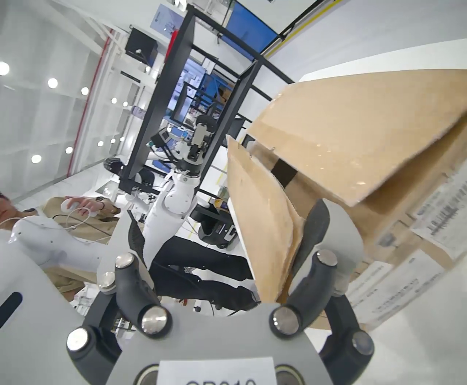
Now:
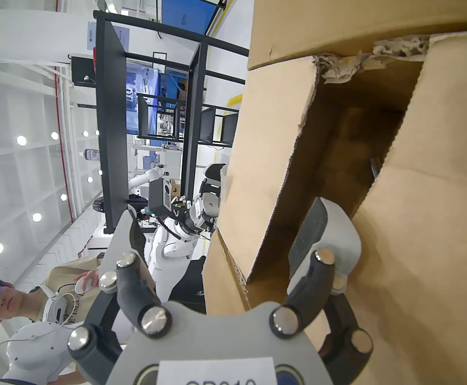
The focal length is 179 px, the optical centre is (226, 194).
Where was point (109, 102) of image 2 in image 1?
[166, 81]
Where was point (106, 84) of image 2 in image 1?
[172, 66]
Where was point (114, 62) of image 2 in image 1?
[183, 50]
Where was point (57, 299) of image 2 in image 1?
[53, 223]
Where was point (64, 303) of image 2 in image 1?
[56, 229]
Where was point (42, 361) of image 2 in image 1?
[37, 255]
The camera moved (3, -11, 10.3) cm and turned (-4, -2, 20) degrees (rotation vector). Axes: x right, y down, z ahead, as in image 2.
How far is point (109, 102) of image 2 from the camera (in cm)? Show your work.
Match in image 1: (166, 81)
Lens distortion: too large to triangulate
Depth: about 65.2 cm
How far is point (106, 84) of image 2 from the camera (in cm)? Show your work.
Match in image 1: (172, 66)
Lens distortion: too large to triangulate
Depth: about 61.0 cm
